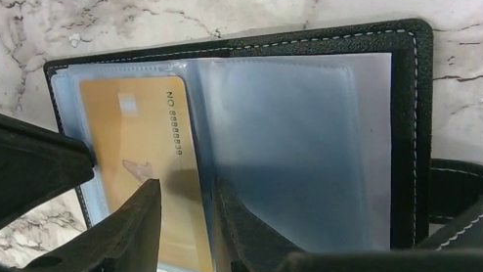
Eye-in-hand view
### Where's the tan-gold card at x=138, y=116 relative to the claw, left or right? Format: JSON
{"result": "left"}

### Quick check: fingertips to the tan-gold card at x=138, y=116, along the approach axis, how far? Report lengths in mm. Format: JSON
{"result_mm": 24}

